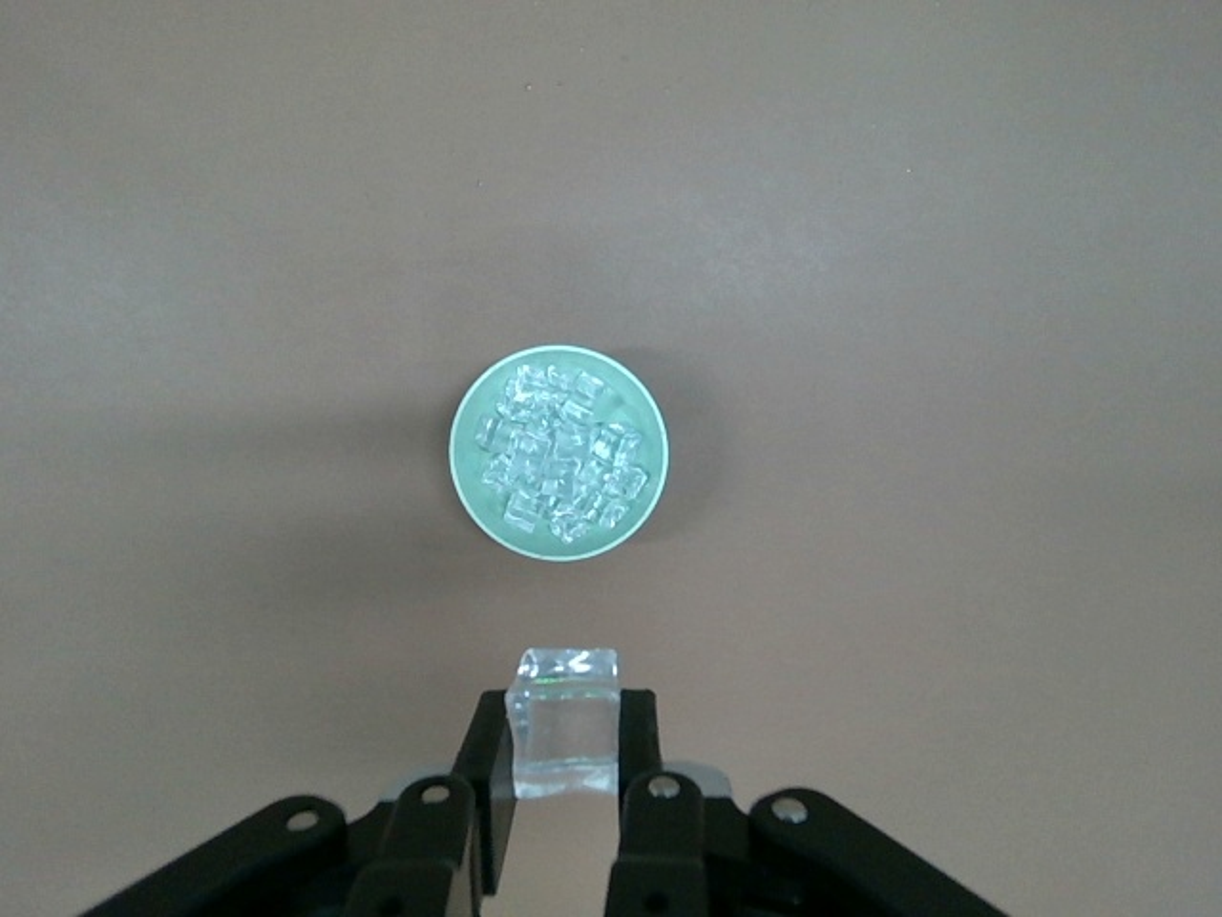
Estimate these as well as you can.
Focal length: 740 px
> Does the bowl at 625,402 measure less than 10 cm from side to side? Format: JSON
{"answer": false}
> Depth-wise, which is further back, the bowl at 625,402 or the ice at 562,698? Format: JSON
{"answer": "bowl"}
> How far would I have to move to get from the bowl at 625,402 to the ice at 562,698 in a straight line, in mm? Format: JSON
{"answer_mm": 353}
